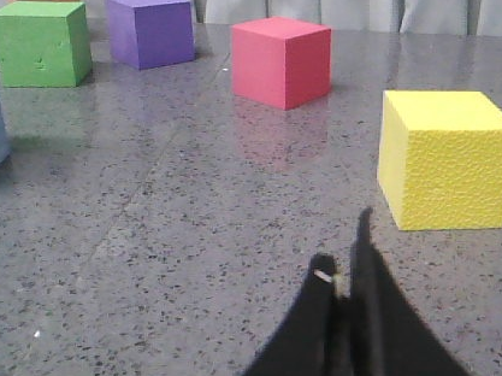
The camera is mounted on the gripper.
- If you index the photo as a matrix with rows counted from the top, does the red cube near 281,56 sit in a later row than the yellow cube near 449,144?
- No
- With only the camera's flash lighting them and equally reflective surfaces, which should I tell someone will look brighter, the red cube near 281,56 or the yellow cube near 449,144?
- The yellow cube
- Suppose a depth sensor's output is colored so far things are bright and near things are dark. Which of the yellow cube near 449,144 or the red cube near 281,56 shows up brighter?
- The red cube
- To nest the red cube near 281,56 onto the yellow cube near 449,144, which horizontal direction must the red cube near 281,56 move as the camera sees it: left or right?
- Right
- If a zoomed-in crop is centered on the yellow cube near 449,144 and I want it on the red cube near 281,56 instead, which way do I slide the crop, right or left?
- Left
